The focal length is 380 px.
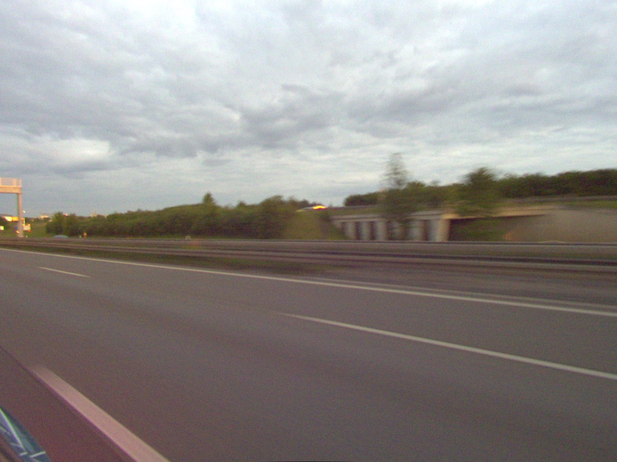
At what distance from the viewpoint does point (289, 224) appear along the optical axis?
65585 mm

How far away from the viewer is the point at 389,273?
13.9 meters

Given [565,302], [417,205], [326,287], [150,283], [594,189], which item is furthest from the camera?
[594,189]

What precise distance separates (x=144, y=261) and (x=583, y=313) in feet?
67.3

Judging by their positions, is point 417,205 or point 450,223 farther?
point 450,223

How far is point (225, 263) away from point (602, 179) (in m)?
66.3

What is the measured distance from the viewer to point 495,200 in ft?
114

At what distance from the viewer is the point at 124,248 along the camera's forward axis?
1146 inches

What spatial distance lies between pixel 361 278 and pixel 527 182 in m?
64.6

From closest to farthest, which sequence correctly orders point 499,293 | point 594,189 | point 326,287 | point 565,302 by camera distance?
1. point 565,302
2. point 499,293
3. point 326,287
4. point 594,189

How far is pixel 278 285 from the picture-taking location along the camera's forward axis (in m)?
11.4

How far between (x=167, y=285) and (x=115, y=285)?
1.63m

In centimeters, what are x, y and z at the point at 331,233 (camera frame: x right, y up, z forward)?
(389, -48, 6584)

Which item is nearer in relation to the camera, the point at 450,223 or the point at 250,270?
the point at 250,270

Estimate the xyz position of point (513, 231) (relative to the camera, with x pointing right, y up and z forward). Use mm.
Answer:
(28911, -121, 53962)

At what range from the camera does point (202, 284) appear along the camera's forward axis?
473 inches

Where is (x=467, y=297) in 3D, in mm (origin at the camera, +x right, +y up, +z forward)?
(3642, -1471, 8788)

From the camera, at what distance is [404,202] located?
3959 centimetres

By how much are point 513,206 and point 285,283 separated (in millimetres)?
50869

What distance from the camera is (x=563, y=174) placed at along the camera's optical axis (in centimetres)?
6308

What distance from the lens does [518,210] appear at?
51397 millimetres

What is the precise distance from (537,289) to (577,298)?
1.55 meters

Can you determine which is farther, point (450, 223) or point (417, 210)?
point (450, 223)
